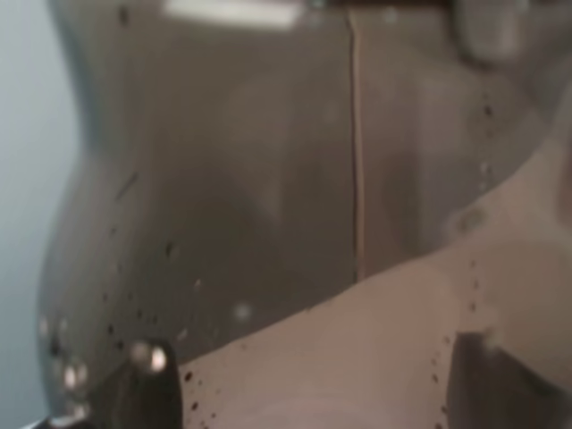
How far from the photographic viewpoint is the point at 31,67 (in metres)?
0.356

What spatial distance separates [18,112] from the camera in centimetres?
35.5
